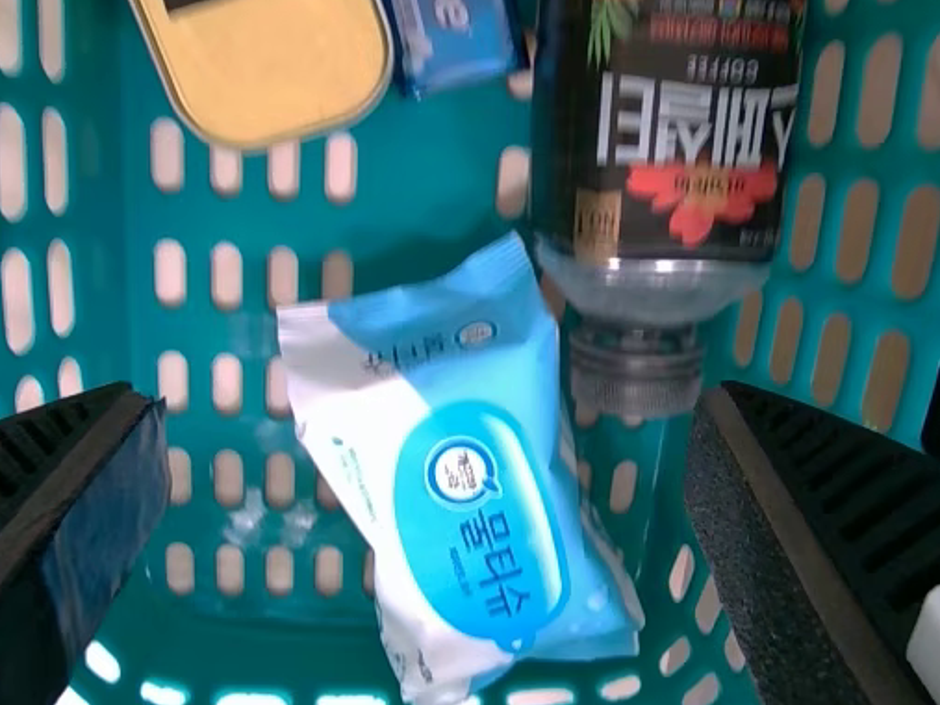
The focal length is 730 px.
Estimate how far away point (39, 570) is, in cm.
7.7
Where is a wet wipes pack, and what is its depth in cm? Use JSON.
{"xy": [488, 546], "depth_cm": 20.9}
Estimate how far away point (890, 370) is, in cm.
16.9
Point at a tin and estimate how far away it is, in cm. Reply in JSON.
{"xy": [284, 64], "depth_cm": 17.5}
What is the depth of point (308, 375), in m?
0.209
